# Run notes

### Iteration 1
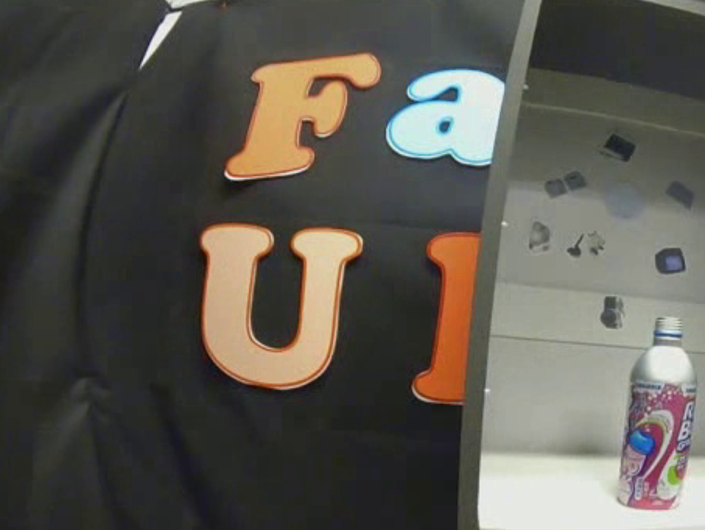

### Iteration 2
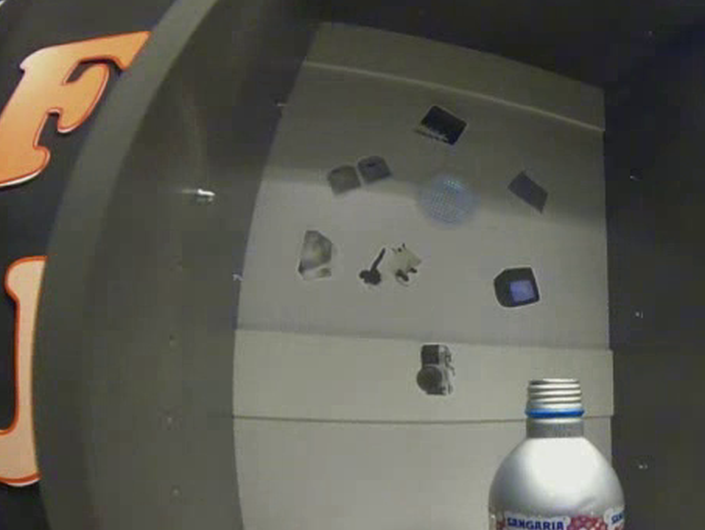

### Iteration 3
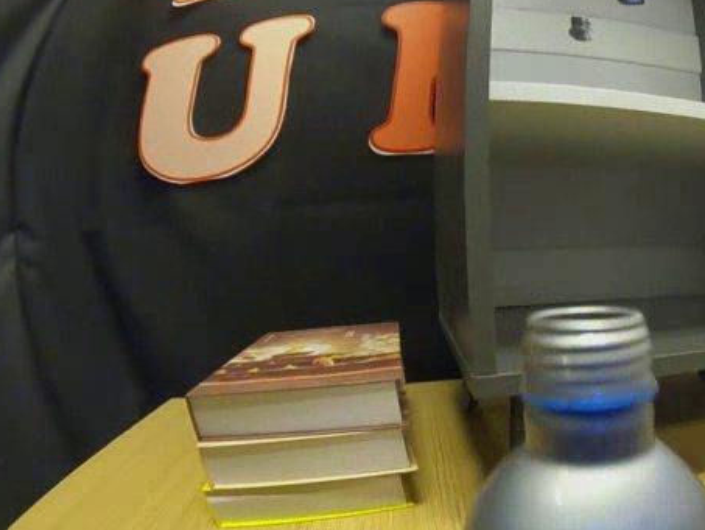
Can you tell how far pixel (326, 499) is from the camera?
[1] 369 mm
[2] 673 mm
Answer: 1
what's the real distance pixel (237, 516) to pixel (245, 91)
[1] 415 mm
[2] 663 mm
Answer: 2
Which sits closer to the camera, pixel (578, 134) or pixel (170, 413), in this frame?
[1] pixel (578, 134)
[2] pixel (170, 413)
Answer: 1
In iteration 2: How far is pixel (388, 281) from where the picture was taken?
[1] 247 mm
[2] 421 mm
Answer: 2
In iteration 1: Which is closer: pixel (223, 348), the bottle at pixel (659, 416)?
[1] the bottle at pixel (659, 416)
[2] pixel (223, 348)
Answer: 1
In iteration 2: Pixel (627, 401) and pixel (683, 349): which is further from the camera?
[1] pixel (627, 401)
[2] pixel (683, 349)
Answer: 1
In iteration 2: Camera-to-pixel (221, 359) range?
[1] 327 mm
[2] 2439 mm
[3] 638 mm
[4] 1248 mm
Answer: 1
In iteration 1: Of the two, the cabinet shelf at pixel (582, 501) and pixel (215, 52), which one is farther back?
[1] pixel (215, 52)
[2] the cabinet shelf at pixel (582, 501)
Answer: 1
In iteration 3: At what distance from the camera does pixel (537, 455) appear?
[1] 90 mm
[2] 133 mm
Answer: 1
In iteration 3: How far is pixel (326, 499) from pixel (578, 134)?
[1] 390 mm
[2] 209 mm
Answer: 1
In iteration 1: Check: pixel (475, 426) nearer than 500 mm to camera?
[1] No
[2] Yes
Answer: 2
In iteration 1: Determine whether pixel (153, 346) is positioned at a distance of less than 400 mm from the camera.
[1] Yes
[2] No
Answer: 2
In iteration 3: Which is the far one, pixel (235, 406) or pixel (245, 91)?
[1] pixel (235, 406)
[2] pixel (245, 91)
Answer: 2
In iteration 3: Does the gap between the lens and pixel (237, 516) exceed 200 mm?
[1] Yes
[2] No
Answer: 1
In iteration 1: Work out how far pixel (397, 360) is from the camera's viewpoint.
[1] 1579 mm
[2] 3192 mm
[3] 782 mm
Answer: 3
